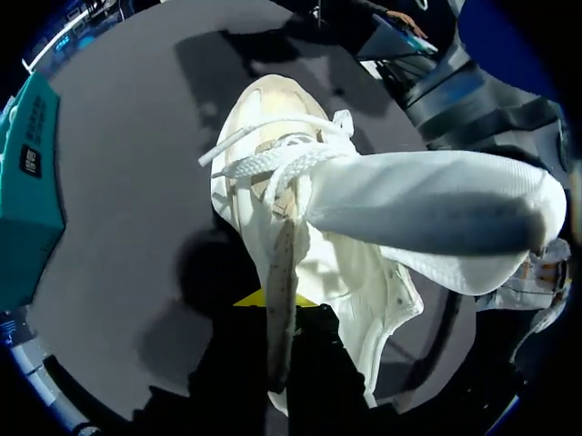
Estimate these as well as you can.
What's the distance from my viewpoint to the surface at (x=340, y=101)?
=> Estimated at 25.4 centimetres.
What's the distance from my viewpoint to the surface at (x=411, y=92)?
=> Estimated at 51.3 centimetres.
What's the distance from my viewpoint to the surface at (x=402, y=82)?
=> Estimated at 60.6 centimetres.
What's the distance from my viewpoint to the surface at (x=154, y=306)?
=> Estimated at 16.6 centimetres.
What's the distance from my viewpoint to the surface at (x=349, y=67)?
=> Estimated at 27.5 centimetres.
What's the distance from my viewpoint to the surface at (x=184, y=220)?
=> Estimated at 18.7 centimetres.
